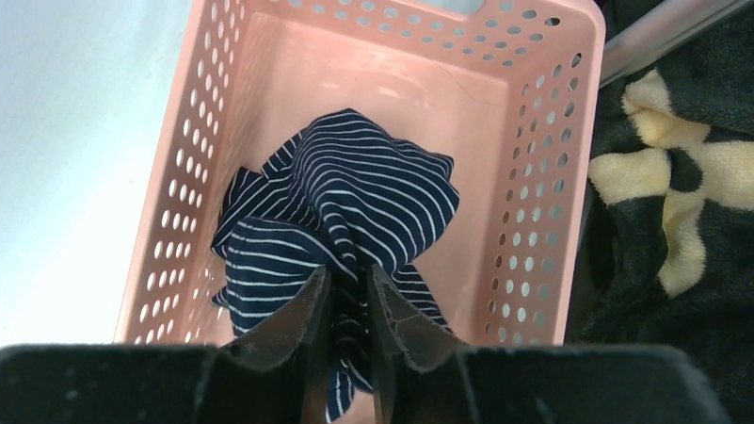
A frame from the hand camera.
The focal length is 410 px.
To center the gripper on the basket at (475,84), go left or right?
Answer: I'm going with right.
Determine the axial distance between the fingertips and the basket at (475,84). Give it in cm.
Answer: 18.4 cm more.
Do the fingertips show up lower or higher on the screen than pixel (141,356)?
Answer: In the frame, the fingertips appear higher than pixel (141,356).
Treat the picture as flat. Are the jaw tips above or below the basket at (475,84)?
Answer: In the picture, the jaw tips are below the basket at (475,84).
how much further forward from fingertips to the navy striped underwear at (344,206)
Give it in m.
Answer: 0.030 m along the approach axis.
